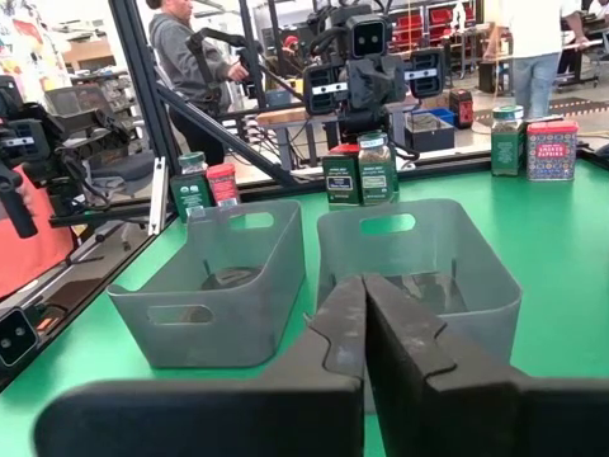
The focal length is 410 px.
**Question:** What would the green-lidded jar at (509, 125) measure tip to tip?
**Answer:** 109mm

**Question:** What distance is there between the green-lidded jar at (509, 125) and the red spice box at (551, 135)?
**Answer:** 67mm

